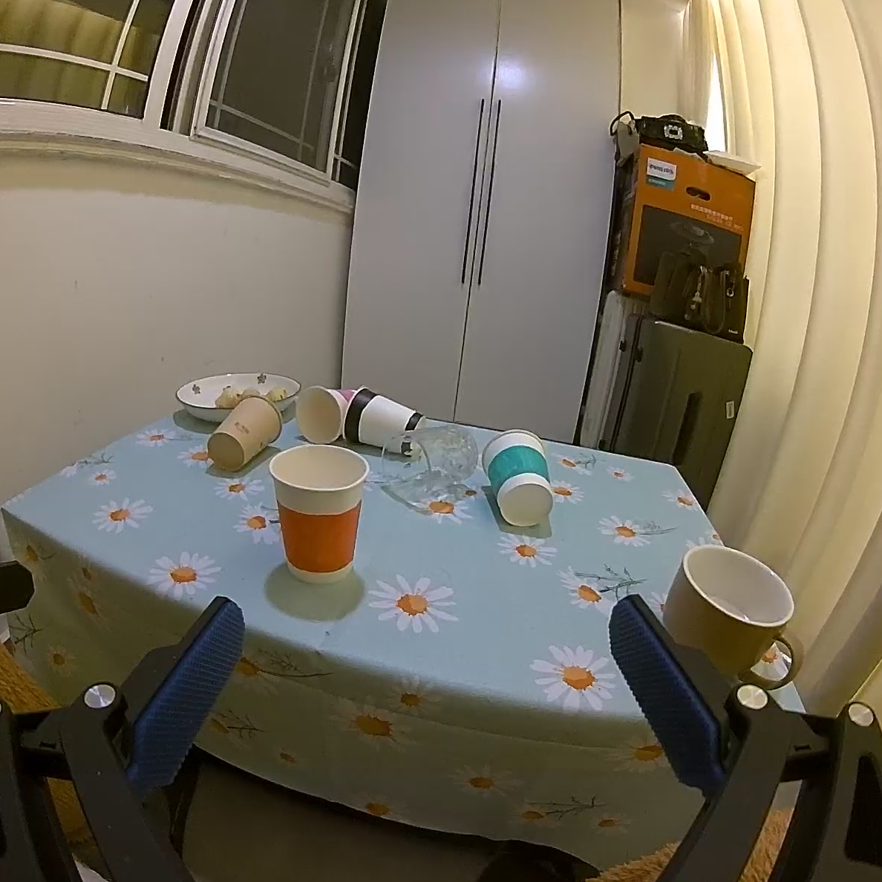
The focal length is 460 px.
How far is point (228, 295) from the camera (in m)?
1.087
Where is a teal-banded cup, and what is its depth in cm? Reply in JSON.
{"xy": [513, 457], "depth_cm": 46.0}
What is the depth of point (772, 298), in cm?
93.5
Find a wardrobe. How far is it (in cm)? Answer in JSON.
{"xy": [488, 152], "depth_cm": 140.9}
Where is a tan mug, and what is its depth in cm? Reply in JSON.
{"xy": [740, 618], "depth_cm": 22.8}
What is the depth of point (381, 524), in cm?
43.2
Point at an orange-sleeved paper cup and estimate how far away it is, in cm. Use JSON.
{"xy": [307, 521], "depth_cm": 30.9}
